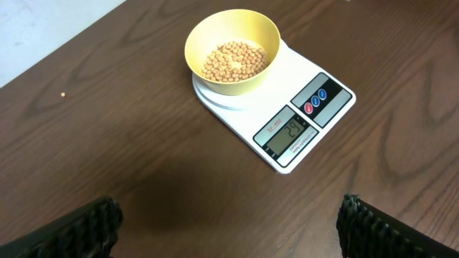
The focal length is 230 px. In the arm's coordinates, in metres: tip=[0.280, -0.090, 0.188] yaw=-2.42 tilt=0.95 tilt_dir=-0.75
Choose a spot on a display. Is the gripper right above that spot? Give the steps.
Display: pixel (292, 130)
Spot straight below the gripper: (252, 237)
Offset right in the image ≈ 0.055 m
Offset up in the image ≈ 0.123 m
Image right, in the arm's axes = (cos(yaw), sin(yaw)) = (cos(-2.42), sin(-2.42)) = (-0.751, -0.661)
Image up, in the arm's axes = (-sin(yaw), cos(yaw)) = (0.661, -0.751)
Move = offset right × image right + offset up × image up = 0.055 × (-0.751, -0.661) + 0.123 × (0.661, -0.751) = (0.040, -0.129) m
New position = tip + move = (0.280, -0.090) + (0.040, -0.129) = (0.320, -0.219) m
Distance to move = √(0.040² + (-0.129)²) = 0.135 m
Lined up (within 0.02 m)? 0.135 ≥ 0.02, so no
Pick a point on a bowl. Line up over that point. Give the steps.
Bowl: pixel (239, 25)
Spot straight below the gripper: (252, 237)
Offset right in the image ≈ -0.005 m
Offset up in the image ≈ 0.261 m
Image right, in the arm's axes = (cos(yaw), sin(yaw)) = (cos(-2.42), sin(-2.42)) = (-0.751, -0.661)
Image up, in the arm's axes = (-sin(yaw), cos(yaw)) = (0.661, -0.751)
Move = offset right × image right + offset up × image up = -0.005 × (-0.751, -0.661) + 0.261 × (0.661, -0.751) = (0.176, -0.193) m
New position = tip + move = (0.280, -0.090) + (0.176, -0.193) = (0.456, -0.283) m
Distance to move = √(0.176² + (-0.193)²) = 0.261 m
Lined up before moving (within 0.02 m)? 0.261 ≥ 0.02, so no
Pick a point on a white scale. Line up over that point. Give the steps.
White scale: pixel (281, 117)
Spot straight below the gripper: (252, 237)
Offset right in the image ≈ 0.043 m
Offset up in the image ≈ 0.140 m
Image right, in the arm's axes = (cos(yaw), sin(yaw)) = (cos(-2.42), sin(-2.42)) = (-0.751, -0.661)
Image up, in the arm's axes = (-sin(yaw), cos(yaw)) = (0.661, -0.751)
Move = offset right × image right + offset up × image up = 0.043 × (-0.751, -0.661) + 0.140 × (0.661, -0.751) = (0.060, -0.134) m
New position = tip + move = (0.280, -0.090) + (0.060, -0.134) = (0.340, -0.224) m
Distance to move = √(0.060² + (-0.134)²) = 0.147 m
Lined up before moving (within 0.02 m)? 0.147 ≥ 0.02, so no
